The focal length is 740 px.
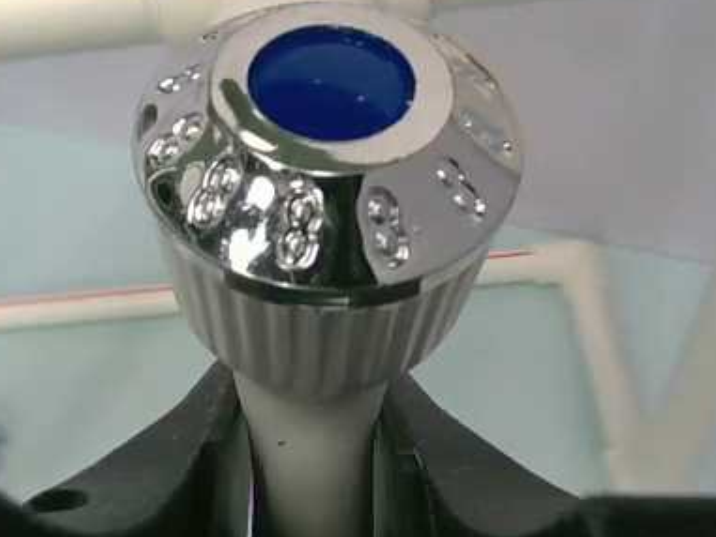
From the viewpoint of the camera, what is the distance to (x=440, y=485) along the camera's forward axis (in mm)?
80

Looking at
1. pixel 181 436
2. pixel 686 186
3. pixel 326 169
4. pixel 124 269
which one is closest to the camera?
pixel 326 169

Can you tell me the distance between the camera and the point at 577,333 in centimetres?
53.4

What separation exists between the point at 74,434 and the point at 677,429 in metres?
0.402

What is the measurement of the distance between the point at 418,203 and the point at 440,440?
0.036 m

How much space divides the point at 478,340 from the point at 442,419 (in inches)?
17.50

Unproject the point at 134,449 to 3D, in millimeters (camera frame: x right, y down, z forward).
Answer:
(-28, 23, 91)

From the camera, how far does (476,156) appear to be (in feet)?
0.266

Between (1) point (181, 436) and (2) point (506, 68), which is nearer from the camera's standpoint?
(1) point (181, 436)

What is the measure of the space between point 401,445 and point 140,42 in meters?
0.122

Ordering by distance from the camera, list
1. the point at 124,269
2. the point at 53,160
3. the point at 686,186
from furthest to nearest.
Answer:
1. the point at 53,160
2. the point at 124,269
3. the point at 686,186

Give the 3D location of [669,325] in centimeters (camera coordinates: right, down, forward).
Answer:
(22.2, 4.1, 53.4)

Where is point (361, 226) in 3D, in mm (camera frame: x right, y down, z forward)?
(0, -4, 73)

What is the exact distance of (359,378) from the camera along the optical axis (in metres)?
0.086

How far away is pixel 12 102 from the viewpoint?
748 mm

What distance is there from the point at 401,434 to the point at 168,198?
0.146ft

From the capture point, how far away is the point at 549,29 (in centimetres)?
47.5

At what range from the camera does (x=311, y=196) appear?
2.87 inches

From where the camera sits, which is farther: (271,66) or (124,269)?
(124,269)

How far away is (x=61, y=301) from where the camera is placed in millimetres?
598

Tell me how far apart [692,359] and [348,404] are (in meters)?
0.269

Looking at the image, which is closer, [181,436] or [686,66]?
[181,436]

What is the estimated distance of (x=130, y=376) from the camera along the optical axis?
0.556 meters
